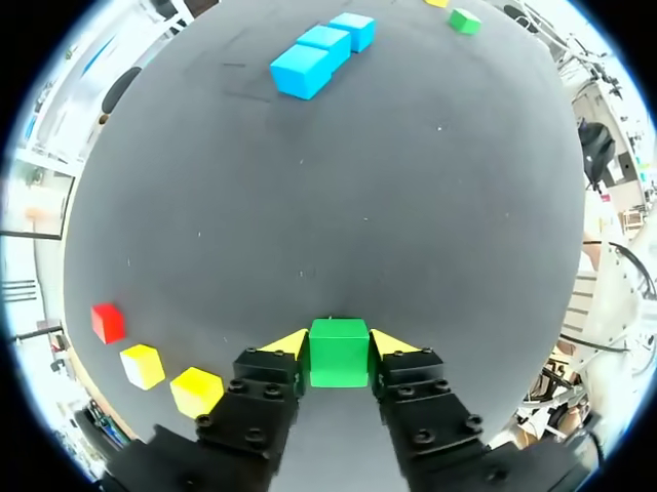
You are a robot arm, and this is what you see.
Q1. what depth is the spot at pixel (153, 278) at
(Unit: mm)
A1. It's 123 millimeters away.

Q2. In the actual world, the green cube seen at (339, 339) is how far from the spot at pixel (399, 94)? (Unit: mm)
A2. Close to 170 millimeters.

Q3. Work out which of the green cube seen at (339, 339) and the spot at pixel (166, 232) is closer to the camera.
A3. The green cube seen at (339, 339), by the look of it.

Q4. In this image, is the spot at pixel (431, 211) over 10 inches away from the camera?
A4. no

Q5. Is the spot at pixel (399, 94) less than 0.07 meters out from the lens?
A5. no

